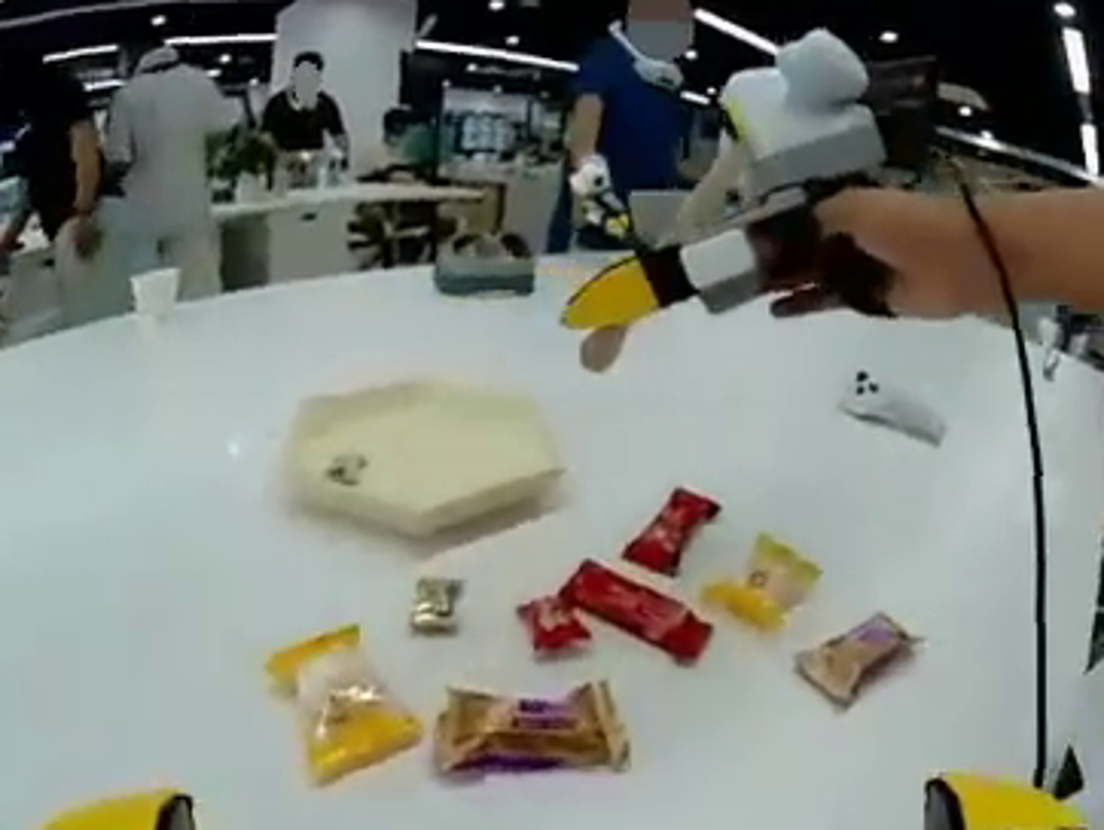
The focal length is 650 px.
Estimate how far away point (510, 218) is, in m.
4.702
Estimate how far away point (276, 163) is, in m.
2.785
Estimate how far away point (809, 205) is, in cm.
25.9
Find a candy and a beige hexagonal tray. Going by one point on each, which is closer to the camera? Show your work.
Candy: at (608, 596), depth ≈ 35.0 cm
Beige hexagonal tray: at (419, 459), depth ≈ 48.5 cm
Compare the depths: 35.0 < 48.5
Closer: candy
